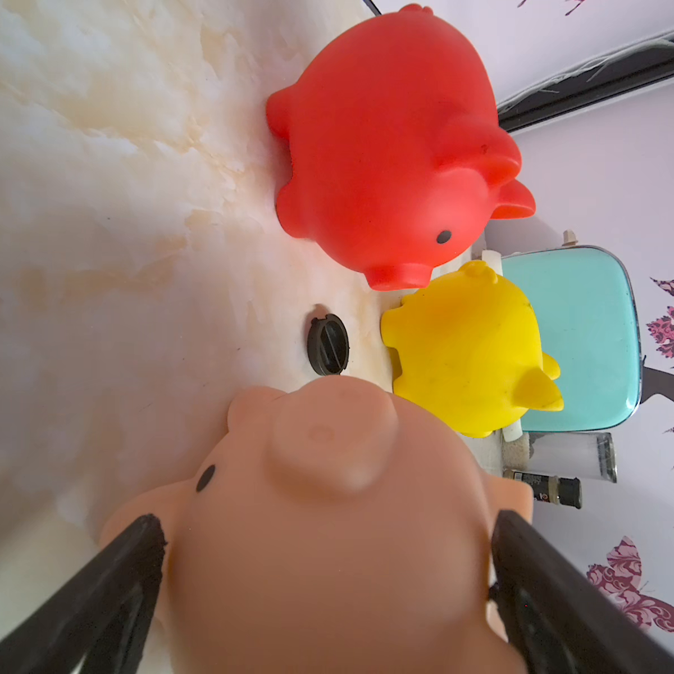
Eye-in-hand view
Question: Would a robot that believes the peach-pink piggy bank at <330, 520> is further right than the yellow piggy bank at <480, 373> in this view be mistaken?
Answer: yes

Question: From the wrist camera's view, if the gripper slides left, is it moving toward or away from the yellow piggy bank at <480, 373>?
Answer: away from

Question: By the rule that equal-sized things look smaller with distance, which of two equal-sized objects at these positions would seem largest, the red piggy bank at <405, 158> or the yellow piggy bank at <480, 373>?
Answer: the red piggy bank

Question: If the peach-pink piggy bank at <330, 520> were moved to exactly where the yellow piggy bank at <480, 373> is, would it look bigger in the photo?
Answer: no

